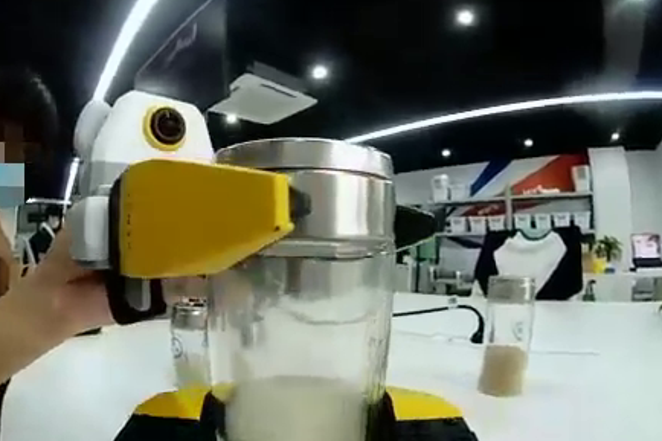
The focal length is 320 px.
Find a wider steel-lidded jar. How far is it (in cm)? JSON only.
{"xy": [302, 313], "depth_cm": 7.7}
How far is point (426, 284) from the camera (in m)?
4.483
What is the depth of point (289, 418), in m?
0.078
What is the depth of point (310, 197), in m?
0.076
